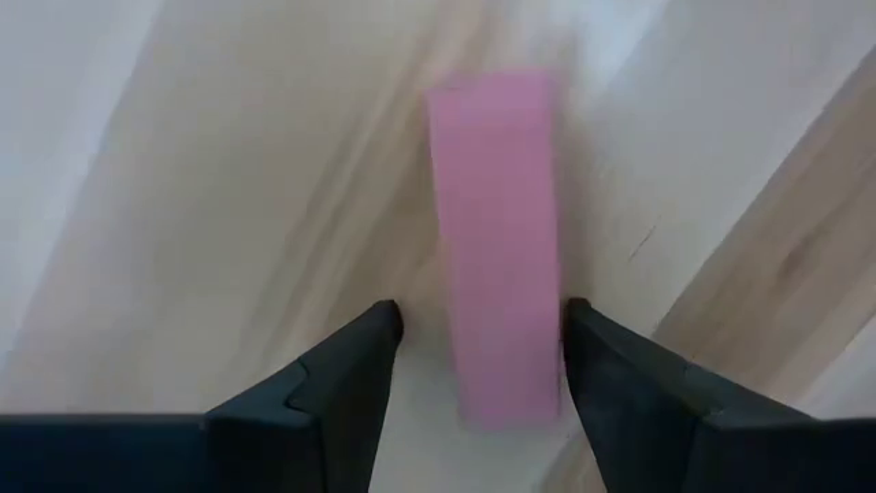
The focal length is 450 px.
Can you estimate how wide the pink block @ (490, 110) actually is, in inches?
The pink block @ (490, 110): about 0.8 inches.
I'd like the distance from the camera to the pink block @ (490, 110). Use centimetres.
8.0 centimetres or so.
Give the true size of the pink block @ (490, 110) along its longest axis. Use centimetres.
It comes to about 7.1 centimetres.
